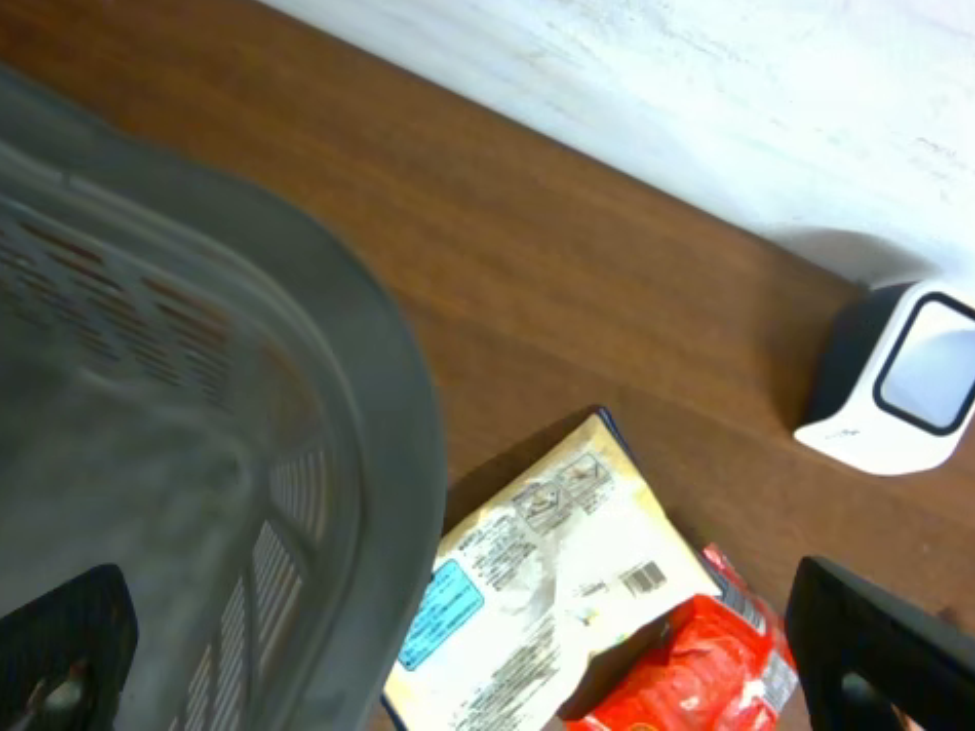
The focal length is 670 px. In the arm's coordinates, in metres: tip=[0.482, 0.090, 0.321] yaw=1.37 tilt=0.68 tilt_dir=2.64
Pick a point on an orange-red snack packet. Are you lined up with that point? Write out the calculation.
Orange-red snack packet: pixel (713, 682)
Spot straight below the gripper: (409, 563)
Error right in the picture ≈ 0.236 m
Error up in the picture ≈ -0.102 m
Picture right, in the arm's axes = (cos(yaw), sin(yaw)) = (cos(1.37), sin(1.37)) = (0.199, 0.980)
Picture up, in the arm's axes = (-sin(yaw), cos(yaw)) = (-0.980, 0.199)
Move = error right × picture right + error up × picture up = 0.236 × (0.199, 0.980) + (-0.102) × (-0.980, 0.199) = (0.147, 0.211) m
New position = tip + move = (0.482, 0.090) + (0.147, 0.211) = (0.629, 0.301) m
Distance to move = √(0.147² + 0.211²) = 0.257 m
Lined up (within 0.02 m)? 0.257 ≥ 0.02, so no
